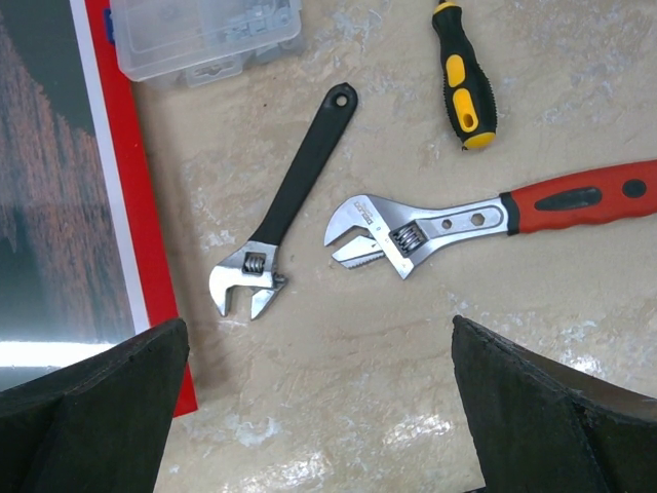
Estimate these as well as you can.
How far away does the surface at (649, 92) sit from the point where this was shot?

29.8 cm.

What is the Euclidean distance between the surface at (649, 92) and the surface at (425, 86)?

14.7 cm.

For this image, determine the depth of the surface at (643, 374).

28.9 cm.

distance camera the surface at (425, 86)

32.3 cm.

